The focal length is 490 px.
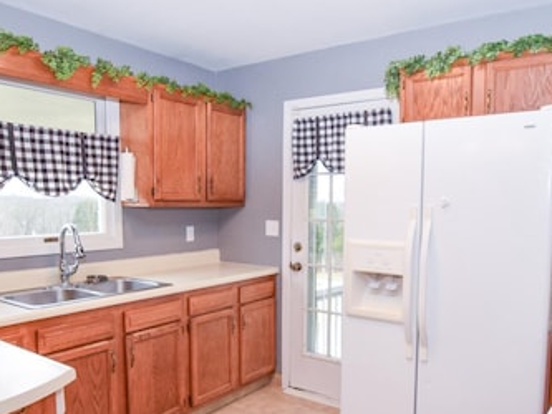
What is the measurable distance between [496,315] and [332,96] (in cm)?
195

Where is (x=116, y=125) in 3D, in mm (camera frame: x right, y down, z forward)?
(-1033, -522, 3250)

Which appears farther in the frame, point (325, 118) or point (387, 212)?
point (325, 118)

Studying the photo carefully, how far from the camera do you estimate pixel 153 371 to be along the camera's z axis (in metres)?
2.75

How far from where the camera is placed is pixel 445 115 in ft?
8.90

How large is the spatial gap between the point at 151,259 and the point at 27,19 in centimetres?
162

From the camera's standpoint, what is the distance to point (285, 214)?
3628mm

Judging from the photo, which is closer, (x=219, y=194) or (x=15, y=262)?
(x=15, y=262)

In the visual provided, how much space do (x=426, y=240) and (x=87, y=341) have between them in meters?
1.72

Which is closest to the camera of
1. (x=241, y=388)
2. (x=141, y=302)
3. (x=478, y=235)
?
(x=478, y=235)

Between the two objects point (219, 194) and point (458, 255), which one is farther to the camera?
point (219, 194)

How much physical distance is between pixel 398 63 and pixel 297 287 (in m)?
1.67

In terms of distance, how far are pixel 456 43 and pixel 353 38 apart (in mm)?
671

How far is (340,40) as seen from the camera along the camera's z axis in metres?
3.34

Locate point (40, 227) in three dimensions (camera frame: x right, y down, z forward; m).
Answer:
(-1.39, 0.13, 2.92)

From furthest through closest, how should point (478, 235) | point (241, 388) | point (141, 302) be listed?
point (241, 388) > point (141, 302) > point (478, 235)

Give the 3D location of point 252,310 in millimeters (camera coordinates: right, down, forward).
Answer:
(-164, 748, 3446)

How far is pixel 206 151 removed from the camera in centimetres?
351

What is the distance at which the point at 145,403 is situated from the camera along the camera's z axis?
8.84 ft

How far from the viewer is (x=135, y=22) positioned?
9.86ft

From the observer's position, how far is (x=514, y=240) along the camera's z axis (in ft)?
6.58

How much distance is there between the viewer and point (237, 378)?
3.32 m

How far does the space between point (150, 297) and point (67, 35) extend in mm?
1636
